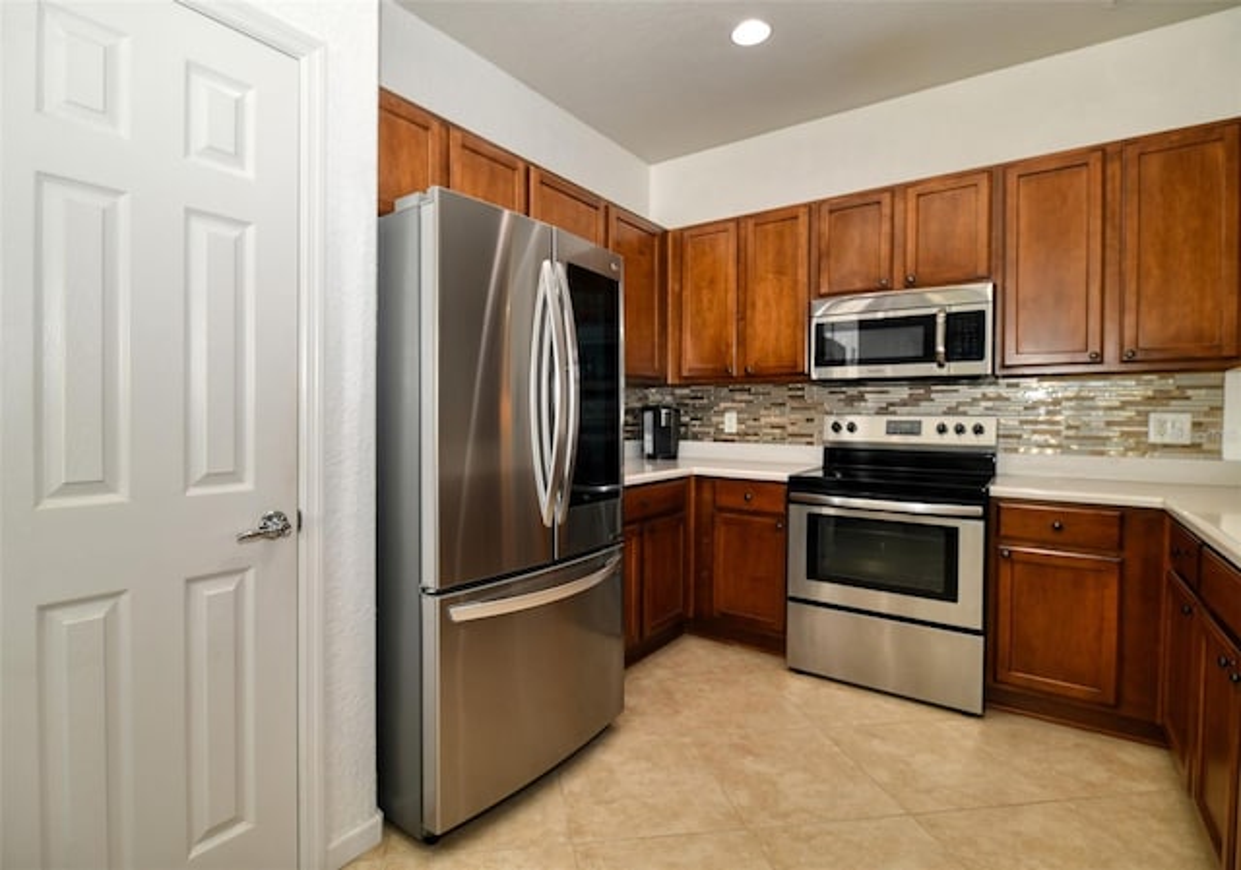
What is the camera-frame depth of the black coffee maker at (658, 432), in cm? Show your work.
Opposite edges: (661, 404), (661, 459)
Real size across the view ≈ 33.0 cm
Size in pixels = 459 - 404 = 55 px
Focal length ≈ 630 px
Distance from the camera = focal length * real size / size in pixels = 630 * 33.0 / 55 = 378.0 cm
